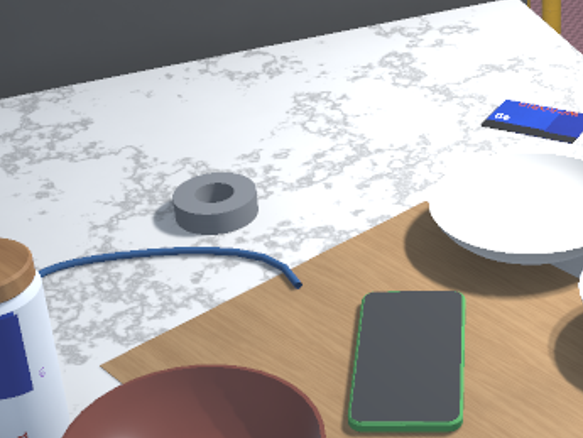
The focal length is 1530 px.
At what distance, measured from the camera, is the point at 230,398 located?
3.221 ft

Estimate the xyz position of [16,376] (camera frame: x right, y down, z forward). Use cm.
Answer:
(-17.1, 9.7, 94.8)

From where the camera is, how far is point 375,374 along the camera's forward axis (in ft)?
3.331

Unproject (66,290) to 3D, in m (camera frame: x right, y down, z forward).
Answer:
(-0.170, 0.054, 1.155)

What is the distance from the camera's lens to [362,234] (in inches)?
46.67

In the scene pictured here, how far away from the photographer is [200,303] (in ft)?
3.685

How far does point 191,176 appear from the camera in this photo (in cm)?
129.0

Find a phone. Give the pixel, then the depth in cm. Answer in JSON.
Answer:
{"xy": [409, 362], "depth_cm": 102.3}

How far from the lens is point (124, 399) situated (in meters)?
0.974

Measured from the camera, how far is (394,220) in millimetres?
1199

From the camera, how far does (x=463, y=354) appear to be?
102.9 centimetres

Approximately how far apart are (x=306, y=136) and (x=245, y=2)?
205mm
